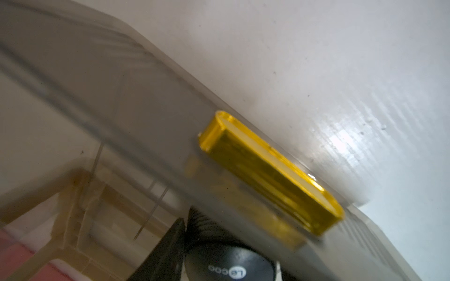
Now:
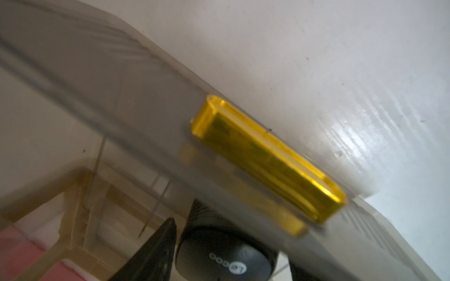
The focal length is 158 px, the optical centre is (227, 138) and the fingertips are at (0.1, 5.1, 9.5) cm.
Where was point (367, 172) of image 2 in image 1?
[361, 180]
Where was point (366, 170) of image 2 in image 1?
[360, 178]
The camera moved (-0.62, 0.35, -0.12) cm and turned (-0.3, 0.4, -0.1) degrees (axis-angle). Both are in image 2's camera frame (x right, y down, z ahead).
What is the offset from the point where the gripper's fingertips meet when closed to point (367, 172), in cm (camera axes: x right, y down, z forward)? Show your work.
Same point in image 1: (361, 180)
Lens distortion: small
With the camera's turn undone = (361, 180) rotated by (0.3, -0.4, 0.1) degrees = (359, 179)
Shift in x = 359 - 367 = -8 px, too small to triangulate
Depth by eye ≈ 9.7 cm
Right of the camera = (x - centre x) * depth / focal length = (367 - 227) * 9.7 / 158 = 8.6 cm
Down from the camera = (y - centre y) * depth / focal length = (172 - 138) * 9.7 / 158 = 2.1 cm
From the fingertips = (right, down, depth) - fingertips = (8.6, 2.1, 9.7) - (0.1, 5.1, 9.5) = (8.5, -3.0, 0.2) cm
Between the fingers? no
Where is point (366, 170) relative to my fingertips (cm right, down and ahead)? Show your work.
Same point in image 1: (360, 178)
Lens distortion: small
With the camera's turn undone = (360, 178) rotated by (0.3, -0.4, 0.1) degrees = (358, 177)
Shift in x = 358 - 366 = -8 px, too small to triangulate
Depth by eye ≈ 9.6 cm
Right of the camera ≈ 8.5 cm
Down from the camera ≈ 1.8 cm
From the fingertips = (right, down, depth) - fingertips = (8.5, 1.8, 9.6) - (0.1, 5.1, 9.5) = (8.4, -3.3, 0.1) cm
Between the fingers? no
